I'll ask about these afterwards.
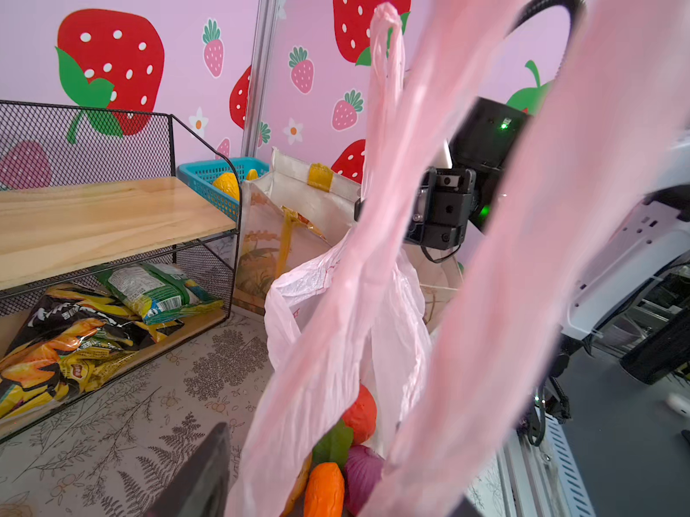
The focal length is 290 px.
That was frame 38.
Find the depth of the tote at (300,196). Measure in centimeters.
49.1cm
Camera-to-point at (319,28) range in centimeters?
70.4cm
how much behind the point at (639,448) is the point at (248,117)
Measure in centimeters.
23.8cm
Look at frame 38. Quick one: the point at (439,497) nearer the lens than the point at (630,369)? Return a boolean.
True
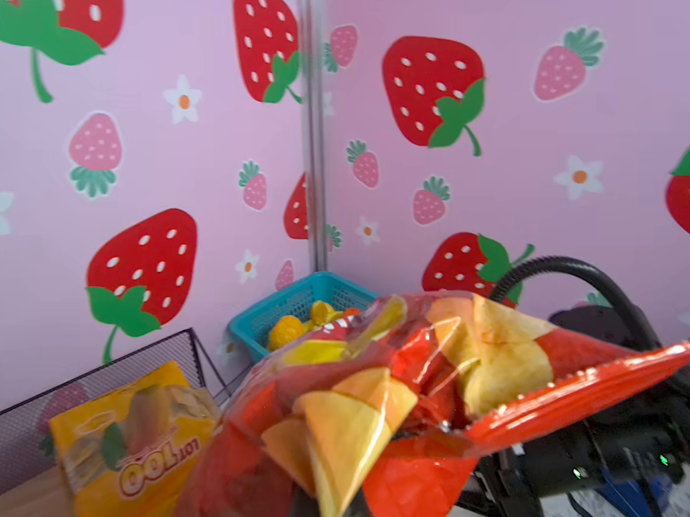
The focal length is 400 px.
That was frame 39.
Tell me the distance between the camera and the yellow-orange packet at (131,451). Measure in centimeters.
36.1cm
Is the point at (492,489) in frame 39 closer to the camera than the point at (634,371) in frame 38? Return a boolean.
True
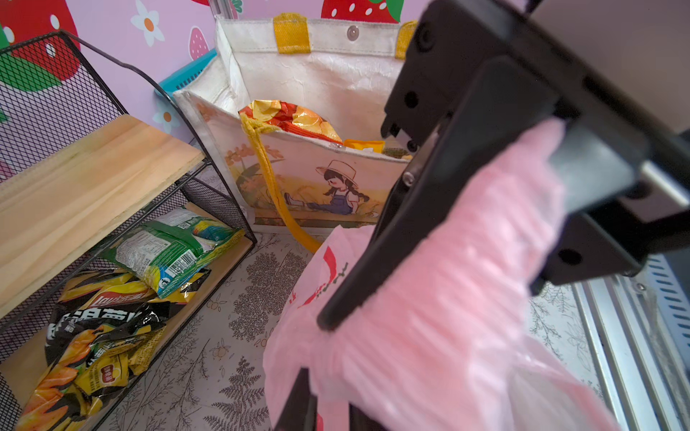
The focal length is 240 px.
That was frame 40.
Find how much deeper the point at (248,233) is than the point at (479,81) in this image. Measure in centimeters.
30.4cm
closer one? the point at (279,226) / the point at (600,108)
The point at (600,108)
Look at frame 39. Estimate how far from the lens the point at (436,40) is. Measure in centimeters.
62.6cm
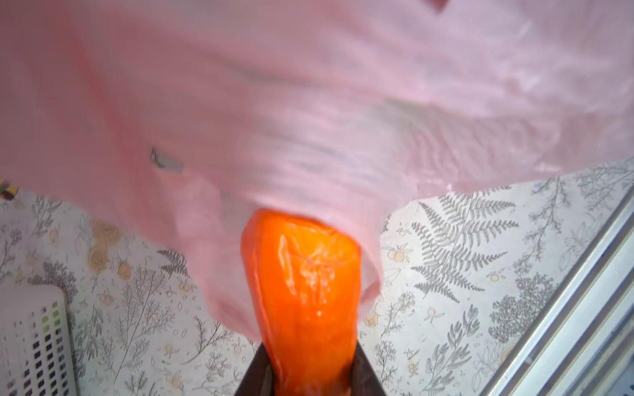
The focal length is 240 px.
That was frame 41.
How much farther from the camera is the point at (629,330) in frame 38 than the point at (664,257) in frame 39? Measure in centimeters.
24.7cm
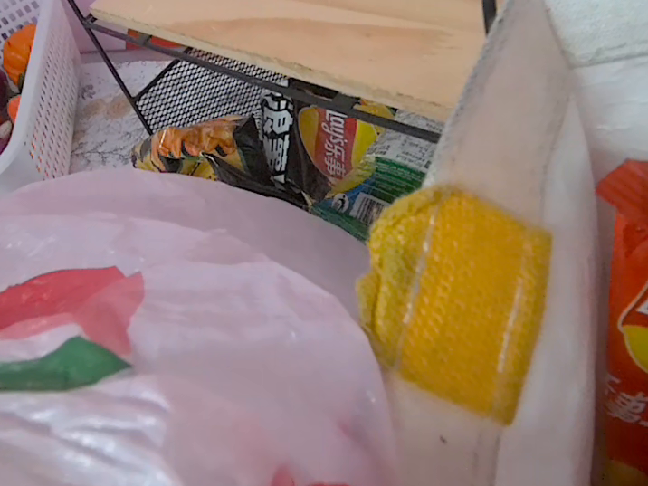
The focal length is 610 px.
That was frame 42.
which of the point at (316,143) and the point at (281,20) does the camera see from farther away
The point at (316,143)
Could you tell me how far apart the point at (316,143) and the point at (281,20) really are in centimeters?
11.1cm
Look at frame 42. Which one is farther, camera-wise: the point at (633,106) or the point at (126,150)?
The point at (126,150)
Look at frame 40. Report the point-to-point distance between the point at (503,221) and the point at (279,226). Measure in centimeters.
37.0cm
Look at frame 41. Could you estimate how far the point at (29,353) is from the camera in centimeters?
24.5cm
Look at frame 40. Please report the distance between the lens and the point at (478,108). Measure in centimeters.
6.2cm
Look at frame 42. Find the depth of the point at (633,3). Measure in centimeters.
14.2cm
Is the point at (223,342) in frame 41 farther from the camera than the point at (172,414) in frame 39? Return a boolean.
False
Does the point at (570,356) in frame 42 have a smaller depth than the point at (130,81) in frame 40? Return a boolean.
True
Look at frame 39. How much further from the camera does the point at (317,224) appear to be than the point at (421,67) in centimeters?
24.1cm
